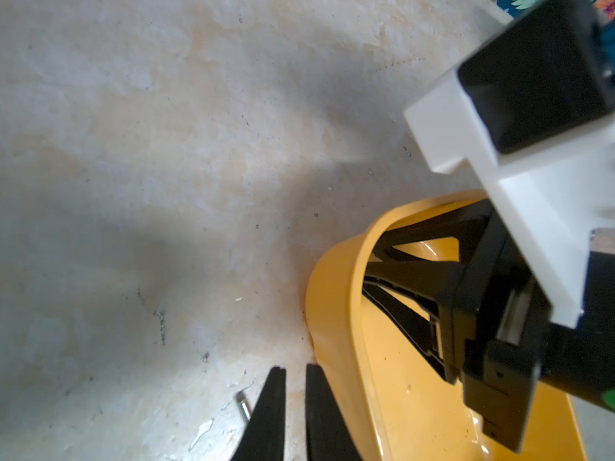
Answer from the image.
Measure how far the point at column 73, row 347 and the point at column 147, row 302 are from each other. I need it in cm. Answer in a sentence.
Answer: The straight-line distance between the point at column 73, row 347 and the point at column 147, row 302 is 3.2 cm.
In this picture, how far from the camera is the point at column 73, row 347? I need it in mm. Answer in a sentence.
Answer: Along the camera's viewing axis, the point at column 73, row 347 is 113 mm out.
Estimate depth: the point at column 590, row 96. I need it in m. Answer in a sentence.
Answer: The point at column 590, row 96 lies at roughly 0.061 m from the camera.
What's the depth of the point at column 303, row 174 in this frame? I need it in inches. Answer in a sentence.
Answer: The z-distance from the camera to the point at column 303, row 174 is 7.2 in.
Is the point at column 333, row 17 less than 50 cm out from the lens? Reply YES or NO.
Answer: YES
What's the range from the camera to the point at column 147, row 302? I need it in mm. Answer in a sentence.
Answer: The point at column 147, row 302 appears at a camera distance of 128 mm.
